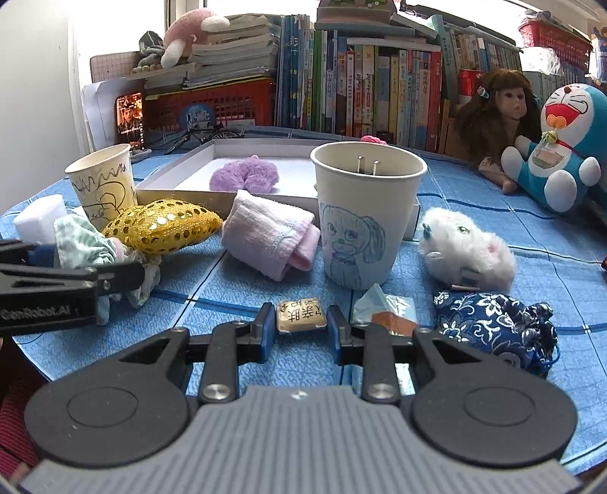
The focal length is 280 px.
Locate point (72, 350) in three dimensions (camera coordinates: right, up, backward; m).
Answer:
(-0.158, -0.074, -0.137)

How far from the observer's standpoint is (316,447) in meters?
0.041

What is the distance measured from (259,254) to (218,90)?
512 millimetres

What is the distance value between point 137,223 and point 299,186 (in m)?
0.213

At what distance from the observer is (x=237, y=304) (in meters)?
0.186

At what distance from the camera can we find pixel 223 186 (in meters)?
0.305

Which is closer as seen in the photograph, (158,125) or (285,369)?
(285,369)

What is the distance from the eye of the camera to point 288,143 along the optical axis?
43.9 cm

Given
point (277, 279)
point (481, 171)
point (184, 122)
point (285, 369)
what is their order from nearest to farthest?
point (285, 369) < point (277, 279) < point (481, 171) < point (184, 122)

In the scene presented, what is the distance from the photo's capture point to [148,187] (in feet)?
0.977

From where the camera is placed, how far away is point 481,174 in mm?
431

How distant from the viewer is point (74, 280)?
10.3 centimetres

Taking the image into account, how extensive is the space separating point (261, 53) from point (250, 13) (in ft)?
0.432

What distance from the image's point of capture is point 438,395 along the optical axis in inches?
1.99

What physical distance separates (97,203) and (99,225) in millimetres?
25

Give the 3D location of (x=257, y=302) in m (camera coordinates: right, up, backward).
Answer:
(-0.030, -0.040, -0.187)

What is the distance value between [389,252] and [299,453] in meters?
0.159

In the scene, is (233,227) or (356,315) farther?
(233,227)

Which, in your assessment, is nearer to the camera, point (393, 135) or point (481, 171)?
point (481, 171)

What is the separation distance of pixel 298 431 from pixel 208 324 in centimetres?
13.9

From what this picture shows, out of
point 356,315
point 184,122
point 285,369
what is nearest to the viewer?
point 285,369

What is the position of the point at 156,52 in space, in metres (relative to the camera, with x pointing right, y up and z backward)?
(-0.372, 0.492, -0.538)

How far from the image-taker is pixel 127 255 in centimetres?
17.0
